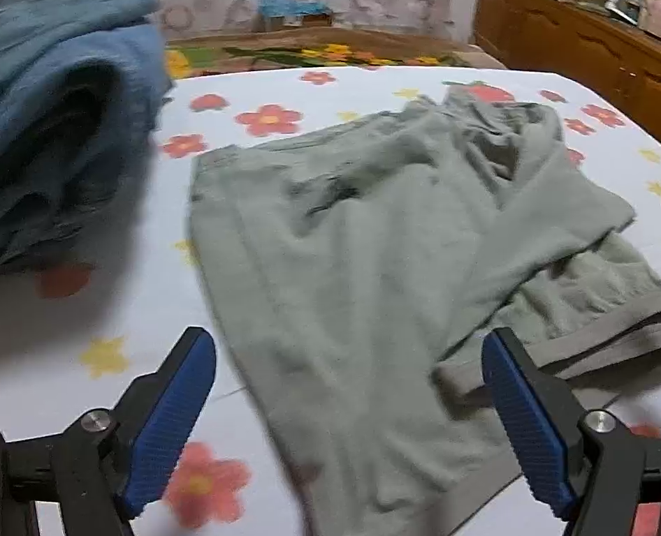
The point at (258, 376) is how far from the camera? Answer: ~17.9 cm.
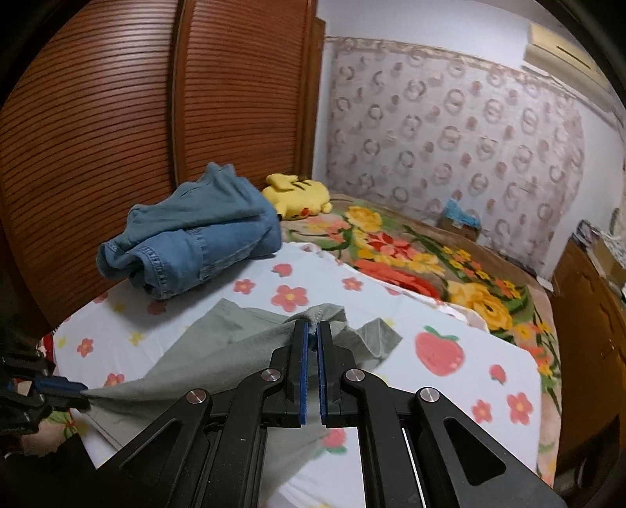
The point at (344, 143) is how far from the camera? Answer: ~174.9 cm.
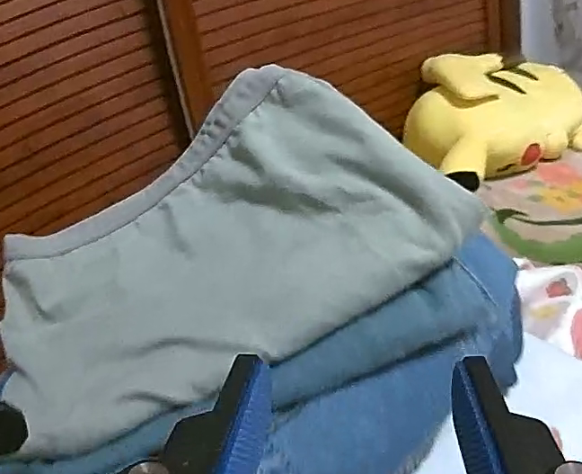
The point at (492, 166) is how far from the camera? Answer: ~83.3 cm.
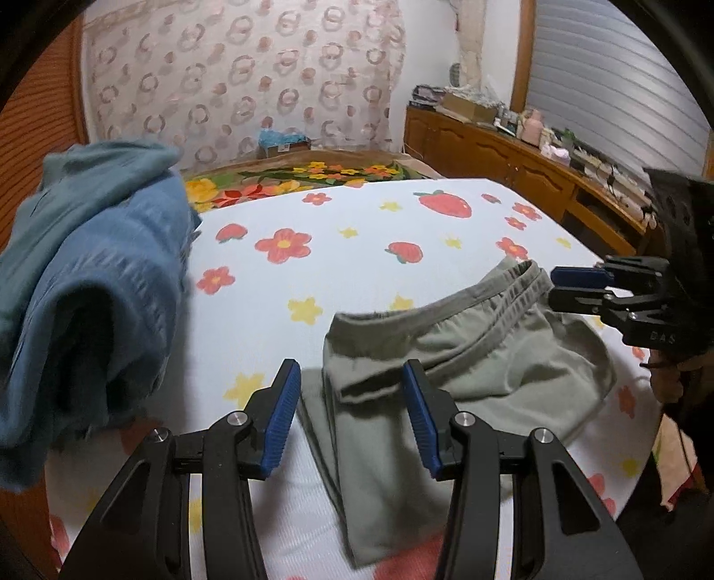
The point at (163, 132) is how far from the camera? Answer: ~136.9 cm.
